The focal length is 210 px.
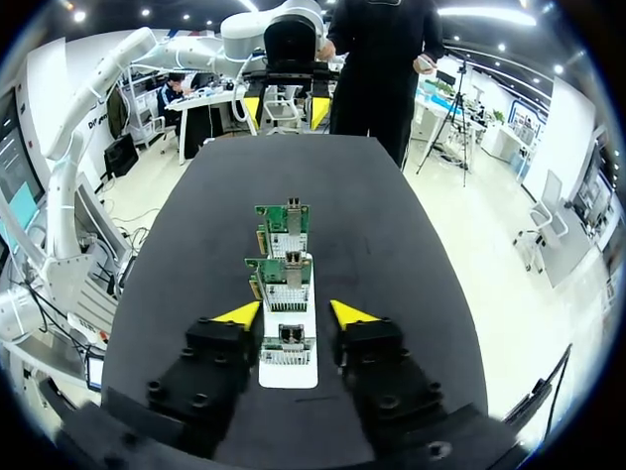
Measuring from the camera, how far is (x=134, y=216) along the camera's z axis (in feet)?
4.908

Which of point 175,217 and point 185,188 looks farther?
point 185,188

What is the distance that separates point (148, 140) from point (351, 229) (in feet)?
12.413

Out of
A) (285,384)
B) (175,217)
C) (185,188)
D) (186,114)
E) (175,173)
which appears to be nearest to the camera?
(285,384)

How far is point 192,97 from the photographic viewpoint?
161.5 centimetres

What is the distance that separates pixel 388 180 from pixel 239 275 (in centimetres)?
43.9

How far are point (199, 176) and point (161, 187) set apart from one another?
1809mm

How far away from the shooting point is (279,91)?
2.045 meters

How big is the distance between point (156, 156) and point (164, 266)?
9.843ft

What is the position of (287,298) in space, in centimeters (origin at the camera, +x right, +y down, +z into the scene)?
(-3.1, 7.9, 24.9)

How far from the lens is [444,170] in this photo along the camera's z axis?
86.30 inches

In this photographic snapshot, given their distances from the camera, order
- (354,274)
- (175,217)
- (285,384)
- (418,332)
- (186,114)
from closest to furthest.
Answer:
(285,384) → (418,332) → (354,274) → (175,217) → (186,114)

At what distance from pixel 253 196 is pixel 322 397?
1.417 feet

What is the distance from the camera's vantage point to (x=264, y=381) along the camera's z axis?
0.230 metres

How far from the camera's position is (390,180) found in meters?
0.535

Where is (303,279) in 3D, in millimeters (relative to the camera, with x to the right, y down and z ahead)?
(-10, 45, 211)

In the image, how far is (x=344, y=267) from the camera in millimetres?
359

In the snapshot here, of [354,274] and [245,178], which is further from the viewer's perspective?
[245,178]

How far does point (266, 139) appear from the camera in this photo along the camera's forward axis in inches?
27.21

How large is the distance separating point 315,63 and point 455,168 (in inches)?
114.48

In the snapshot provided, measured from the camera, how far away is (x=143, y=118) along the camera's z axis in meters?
2.192

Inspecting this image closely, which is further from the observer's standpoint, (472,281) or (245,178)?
(472,281)

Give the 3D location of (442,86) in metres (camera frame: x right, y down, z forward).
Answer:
(3.476, -3.816, 3.647)
